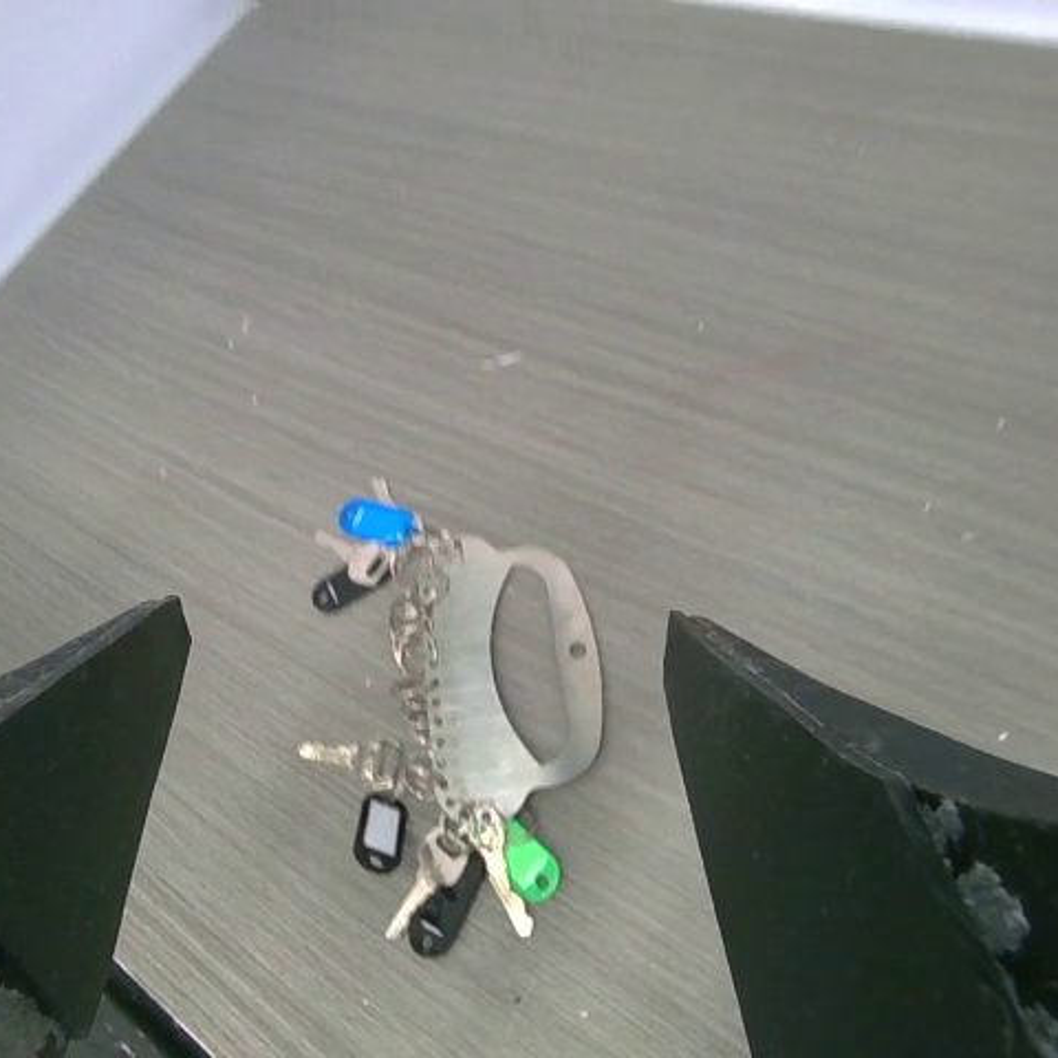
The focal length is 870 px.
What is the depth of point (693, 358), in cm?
46.7
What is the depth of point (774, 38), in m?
0.562
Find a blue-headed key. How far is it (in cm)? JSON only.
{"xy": [380, 521], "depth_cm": 47.0}
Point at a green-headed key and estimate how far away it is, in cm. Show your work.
Pixel: (534, 865)
Endpoints: (504, 842), (554, 891)
Size in pixels = √((554 - 504)² + (891 - 842)²) = 70 px
Real size ≈ 2.9 cm
Distance = focal length × real size / size in pixels = 870 × 2.9 / 70 = 36.0 cm
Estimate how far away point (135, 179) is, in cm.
68.8
